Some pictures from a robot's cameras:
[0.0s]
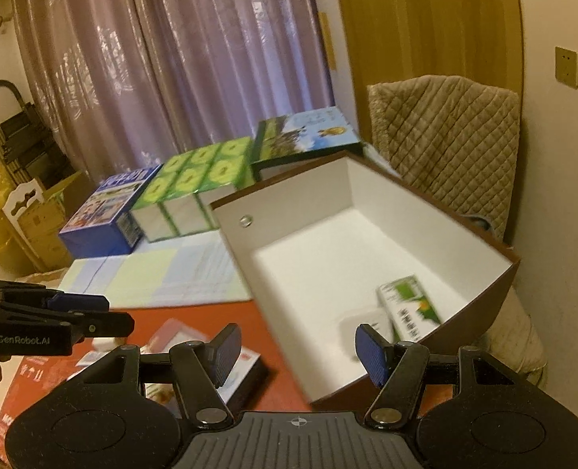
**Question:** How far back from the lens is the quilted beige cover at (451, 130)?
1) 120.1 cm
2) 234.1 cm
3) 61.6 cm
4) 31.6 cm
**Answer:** 3)

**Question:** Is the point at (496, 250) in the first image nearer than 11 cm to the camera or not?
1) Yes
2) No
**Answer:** 2)

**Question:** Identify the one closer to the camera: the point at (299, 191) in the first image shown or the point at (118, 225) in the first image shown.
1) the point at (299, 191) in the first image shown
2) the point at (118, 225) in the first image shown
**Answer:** 1)

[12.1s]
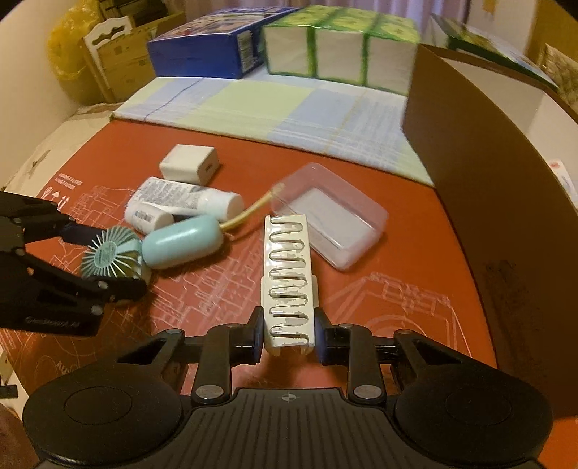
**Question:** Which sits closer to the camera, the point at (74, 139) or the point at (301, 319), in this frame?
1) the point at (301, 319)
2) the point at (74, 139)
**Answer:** 1)

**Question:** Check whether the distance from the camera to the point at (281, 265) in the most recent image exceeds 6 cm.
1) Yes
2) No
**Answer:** 1)

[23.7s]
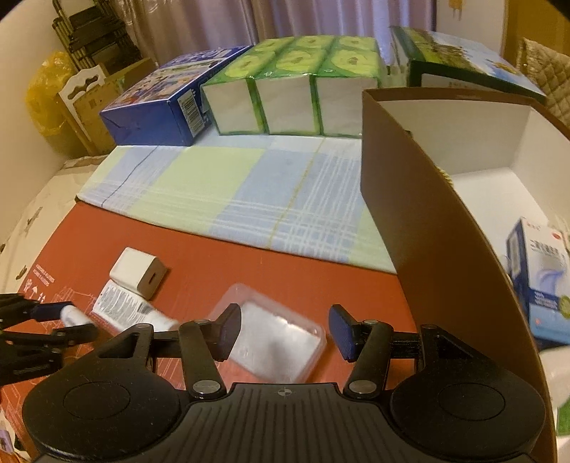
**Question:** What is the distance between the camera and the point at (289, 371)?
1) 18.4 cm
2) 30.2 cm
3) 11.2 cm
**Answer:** 1)

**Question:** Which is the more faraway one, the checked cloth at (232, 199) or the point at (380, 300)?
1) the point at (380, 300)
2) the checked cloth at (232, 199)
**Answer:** 2)

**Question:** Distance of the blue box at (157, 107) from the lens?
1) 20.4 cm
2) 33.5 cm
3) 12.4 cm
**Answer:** 2)

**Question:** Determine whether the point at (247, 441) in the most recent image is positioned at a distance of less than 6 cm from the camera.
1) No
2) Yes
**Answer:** 2)

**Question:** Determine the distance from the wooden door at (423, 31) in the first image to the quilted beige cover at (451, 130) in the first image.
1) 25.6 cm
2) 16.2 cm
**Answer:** 1)

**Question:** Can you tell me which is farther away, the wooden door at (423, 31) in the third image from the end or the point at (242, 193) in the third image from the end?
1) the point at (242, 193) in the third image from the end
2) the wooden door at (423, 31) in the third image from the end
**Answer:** 2)

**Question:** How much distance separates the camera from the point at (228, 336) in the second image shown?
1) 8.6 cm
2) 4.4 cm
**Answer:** 1)

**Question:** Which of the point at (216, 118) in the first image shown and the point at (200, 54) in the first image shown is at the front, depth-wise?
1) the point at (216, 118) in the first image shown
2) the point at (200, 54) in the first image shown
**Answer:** 2)

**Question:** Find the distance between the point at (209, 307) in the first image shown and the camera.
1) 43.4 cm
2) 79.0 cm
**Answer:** 1)

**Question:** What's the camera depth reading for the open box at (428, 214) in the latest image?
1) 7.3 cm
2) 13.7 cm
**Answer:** 2)

